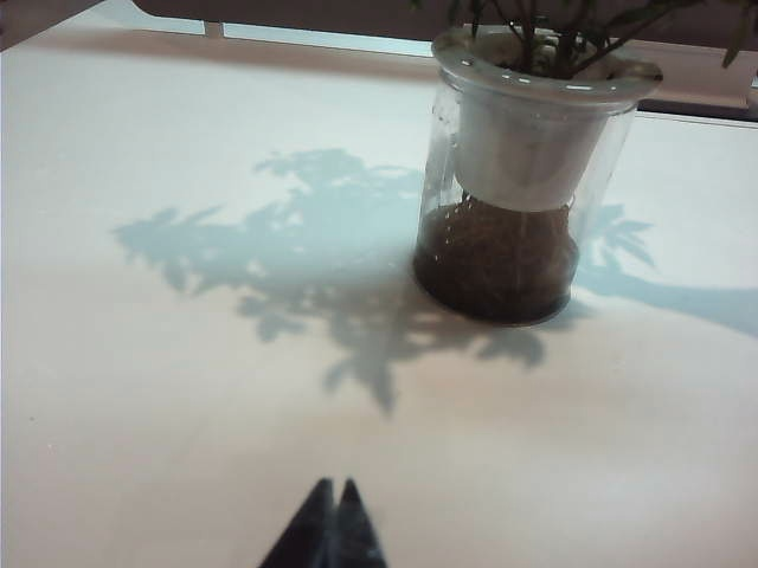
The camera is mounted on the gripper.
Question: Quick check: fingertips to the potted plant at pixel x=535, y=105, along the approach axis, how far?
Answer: About 0.180 metres

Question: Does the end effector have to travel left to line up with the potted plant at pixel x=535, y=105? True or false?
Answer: False

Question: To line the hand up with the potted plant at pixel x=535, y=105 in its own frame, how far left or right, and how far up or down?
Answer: 0.072 metres to the right, 0.034 metres up

